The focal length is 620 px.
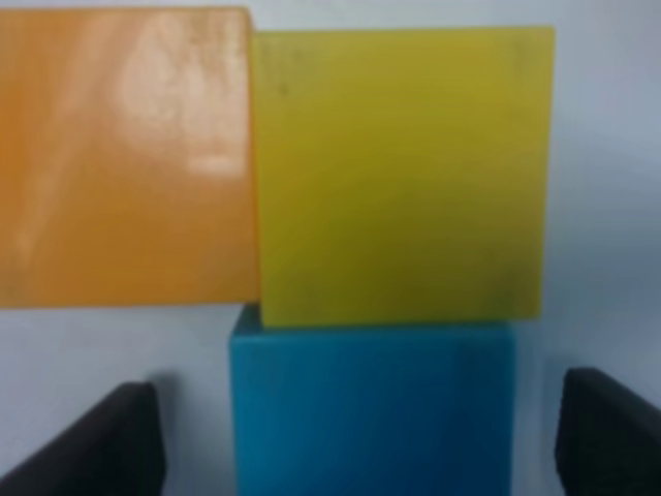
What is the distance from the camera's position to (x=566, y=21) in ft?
0.40

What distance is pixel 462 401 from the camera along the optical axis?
3.75 inches

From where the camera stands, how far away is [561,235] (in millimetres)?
128

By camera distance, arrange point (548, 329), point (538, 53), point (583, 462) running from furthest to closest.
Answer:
point (548, 329) > point (583, 462) > point (538, 53)

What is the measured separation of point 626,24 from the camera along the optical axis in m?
0.12

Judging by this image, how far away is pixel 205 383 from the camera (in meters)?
0.12

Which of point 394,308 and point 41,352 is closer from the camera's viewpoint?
point 394,308

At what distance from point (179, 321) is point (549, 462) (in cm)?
8.3

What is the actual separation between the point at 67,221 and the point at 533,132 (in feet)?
0.22

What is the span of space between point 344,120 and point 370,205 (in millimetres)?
13

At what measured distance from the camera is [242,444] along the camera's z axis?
0.307 feet

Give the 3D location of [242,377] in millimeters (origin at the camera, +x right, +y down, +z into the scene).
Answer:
(-13, 18, 92)

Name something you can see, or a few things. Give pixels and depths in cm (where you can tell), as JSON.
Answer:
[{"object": "orange cube", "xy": [125, 155]}, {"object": "yellow cube", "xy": [403, 176], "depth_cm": 9.0}, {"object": "blue cube", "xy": [372, 408], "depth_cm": 9.4}]

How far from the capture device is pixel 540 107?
91 mm

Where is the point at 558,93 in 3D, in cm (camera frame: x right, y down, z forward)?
(4.6, -3.1, 12.5)

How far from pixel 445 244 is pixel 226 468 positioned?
68mm

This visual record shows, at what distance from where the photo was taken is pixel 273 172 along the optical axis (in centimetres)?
8.9

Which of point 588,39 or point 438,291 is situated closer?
point 438,291
